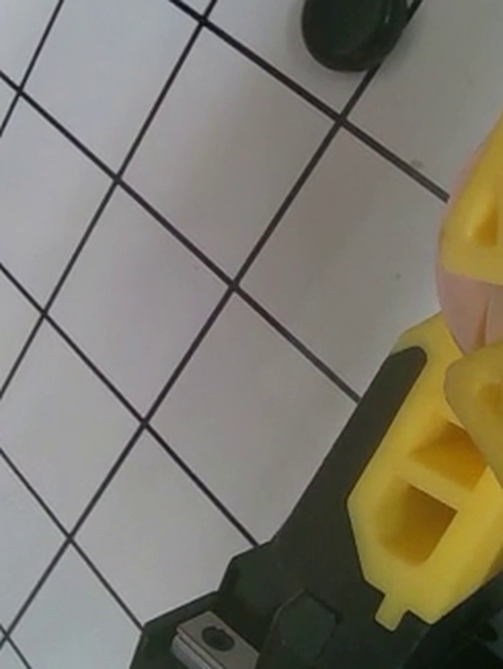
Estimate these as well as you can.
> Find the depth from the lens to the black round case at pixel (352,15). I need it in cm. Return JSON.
{"value_cm": 36.2}
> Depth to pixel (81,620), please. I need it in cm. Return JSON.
{"value_cm": 50.2}
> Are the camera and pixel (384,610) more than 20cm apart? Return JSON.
{"value": false}
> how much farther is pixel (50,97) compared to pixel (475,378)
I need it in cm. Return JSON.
{"value_cm": 40.3}
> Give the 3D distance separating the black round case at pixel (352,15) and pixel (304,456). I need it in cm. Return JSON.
{"value_cm": 21.0}
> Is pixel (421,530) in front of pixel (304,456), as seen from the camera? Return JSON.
{"value": true}
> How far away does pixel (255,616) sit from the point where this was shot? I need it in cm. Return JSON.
{"value_cm": 15.0}
